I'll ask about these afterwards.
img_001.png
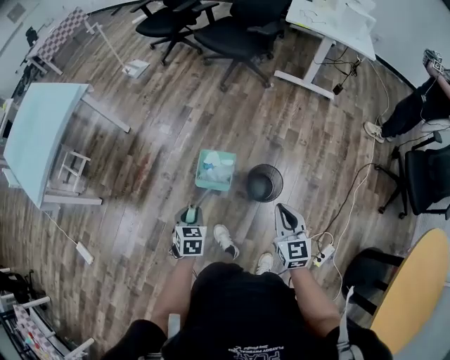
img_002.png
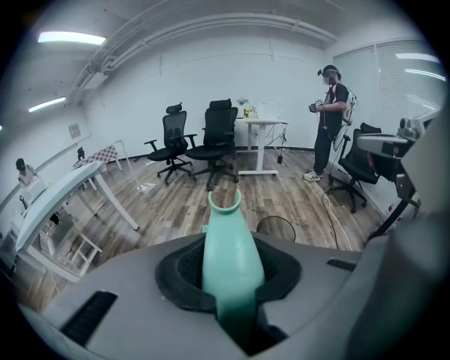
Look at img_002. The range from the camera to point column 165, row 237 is 0.82 meters.
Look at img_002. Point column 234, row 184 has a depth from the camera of 1.40 meters.
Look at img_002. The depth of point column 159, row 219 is 0.98 meters.
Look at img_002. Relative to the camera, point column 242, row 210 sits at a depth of 1.03 meters.
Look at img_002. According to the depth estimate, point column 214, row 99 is 1.98 meters from the camera.
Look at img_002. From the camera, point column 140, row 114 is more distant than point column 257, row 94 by 0.34 meters.
